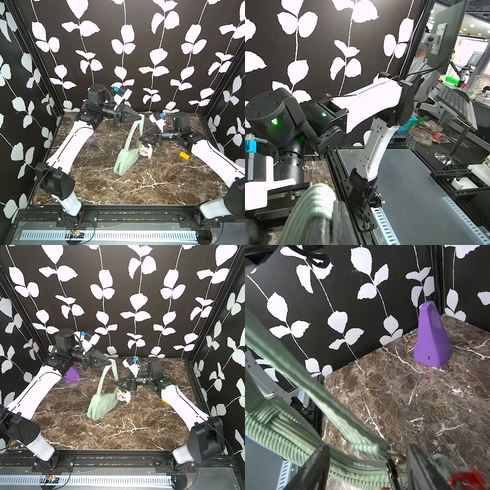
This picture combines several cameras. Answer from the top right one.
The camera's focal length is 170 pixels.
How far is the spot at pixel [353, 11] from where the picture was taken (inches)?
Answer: 24.1 inches
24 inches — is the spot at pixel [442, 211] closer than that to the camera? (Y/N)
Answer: N
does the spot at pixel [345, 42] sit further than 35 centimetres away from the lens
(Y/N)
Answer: Y
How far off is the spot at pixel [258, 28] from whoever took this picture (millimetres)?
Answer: 491 millimetres
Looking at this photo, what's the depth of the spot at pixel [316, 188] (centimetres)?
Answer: 8.9 centimetres
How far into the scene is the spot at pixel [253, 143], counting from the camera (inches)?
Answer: 6.0 inches
